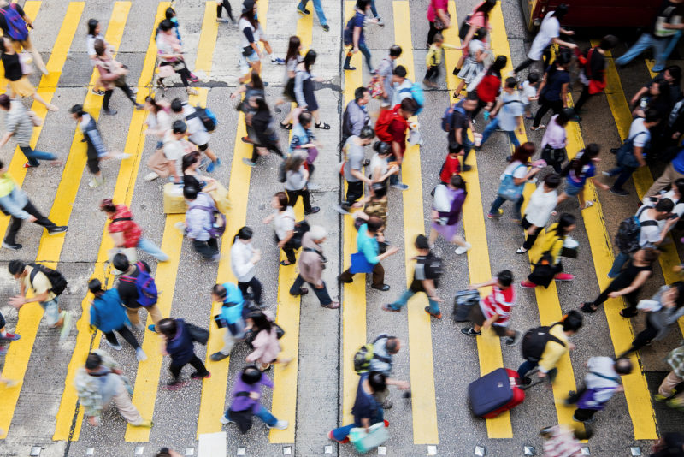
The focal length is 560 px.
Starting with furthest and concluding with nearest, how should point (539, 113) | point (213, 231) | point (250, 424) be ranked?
point (539, 113), point (213, 231), point (250, 424)

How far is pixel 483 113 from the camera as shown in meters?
11.2

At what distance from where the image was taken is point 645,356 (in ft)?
27.6

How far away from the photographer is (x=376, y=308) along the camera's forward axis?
29.1ft

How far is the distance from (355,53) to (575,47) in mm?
4459

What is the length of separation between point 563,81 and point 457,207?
352 cm

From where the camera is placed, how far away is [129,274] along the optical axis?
7.46 metres

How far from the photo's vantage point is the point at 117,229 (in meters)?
8.09

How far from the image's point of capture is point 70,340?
8.59m

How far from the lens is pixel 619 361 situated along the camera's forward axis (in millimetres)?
6574

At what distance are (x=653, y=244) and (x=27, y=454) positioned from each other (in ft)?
30.8

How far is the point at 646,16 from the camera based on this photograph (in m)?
11.9

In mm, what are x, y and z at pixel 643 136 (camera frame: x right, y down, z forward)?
(4871, -1485, 8984)

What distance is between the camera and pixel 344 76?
1186cm

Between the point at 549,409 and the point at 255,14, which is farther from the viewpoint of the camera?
the point at 255,14

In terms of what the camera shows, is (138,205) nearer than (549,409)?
No

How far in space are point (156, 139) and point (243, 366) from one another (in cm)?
511

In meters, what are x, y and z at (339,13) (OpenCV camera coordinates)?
(-0.05, -5.03, 12.99)

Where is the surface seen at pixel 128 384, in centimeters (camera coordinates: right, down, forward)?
(-296, 216, 771)

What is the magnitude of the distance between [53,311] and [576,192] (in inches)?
326

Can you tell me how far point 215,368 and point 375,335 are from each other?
246 centimetres

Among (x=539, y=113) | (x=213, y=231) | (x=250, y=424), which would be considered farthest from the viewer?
(x=539, y=113)

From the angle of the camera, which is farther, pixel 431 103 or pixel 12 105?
pixel 431 103
